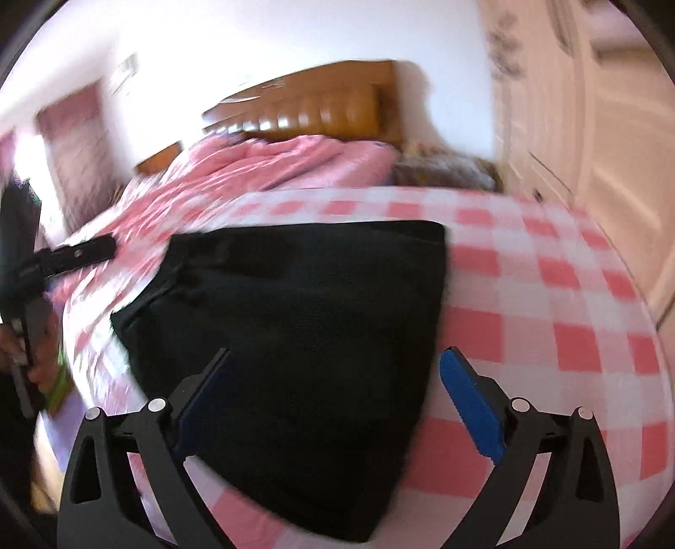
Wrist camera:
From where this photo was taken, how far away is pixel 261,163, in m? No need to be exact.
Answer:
1.21 metres
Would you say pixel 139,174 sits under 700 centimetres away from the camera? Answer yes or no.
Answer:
Yes
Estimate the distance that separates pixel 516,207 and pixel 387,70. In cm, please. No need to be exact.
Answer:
141 centimetres
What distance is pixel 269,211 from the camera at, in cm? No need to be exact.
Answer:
49 centimetres
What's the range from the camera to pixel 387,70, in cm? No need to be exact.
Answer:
118 centimetres
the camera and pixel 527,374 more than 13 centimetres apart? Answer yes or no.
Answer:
Yes
